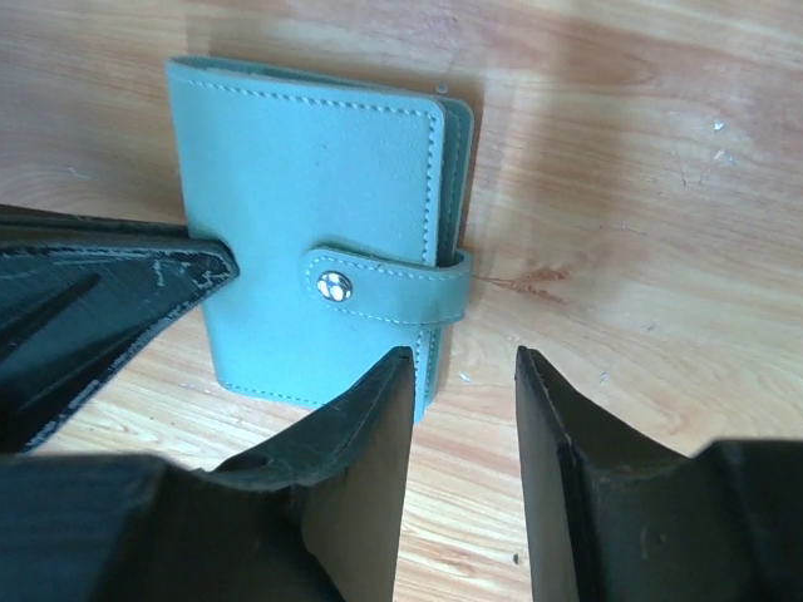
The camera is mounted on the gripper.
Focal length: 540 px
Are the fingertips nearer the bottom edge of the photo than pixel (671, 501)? No.
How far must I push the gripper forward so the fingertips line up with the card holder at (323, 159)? 0.032 m.
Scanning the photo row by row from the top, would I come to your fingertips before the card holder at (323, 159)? No.
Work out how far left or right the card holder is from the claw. Left by 0.030 m.
